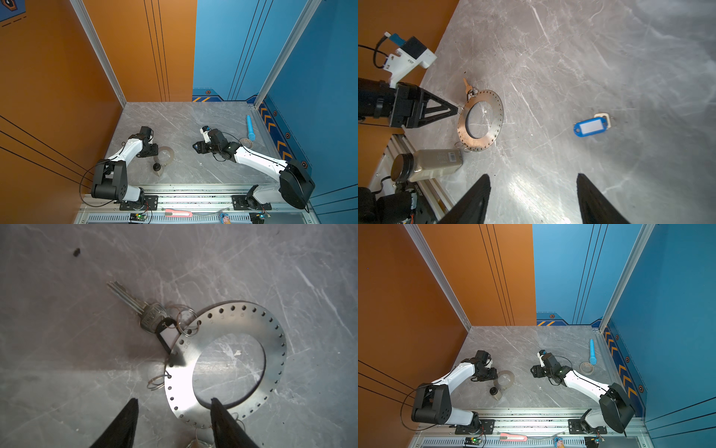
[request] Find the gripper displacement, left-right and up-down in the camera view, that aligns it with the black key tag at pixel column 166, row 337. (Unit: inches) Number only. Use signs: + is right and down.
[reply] [-0.3, -1.3]
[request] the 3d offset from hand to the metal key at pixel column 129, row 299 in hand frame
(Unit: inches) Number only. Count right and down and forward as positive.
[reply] [-1.4, -2.5, +1.7]
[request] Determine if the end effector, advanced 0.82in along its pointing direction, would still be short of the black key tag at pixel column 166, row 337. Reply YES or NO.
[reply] YES.
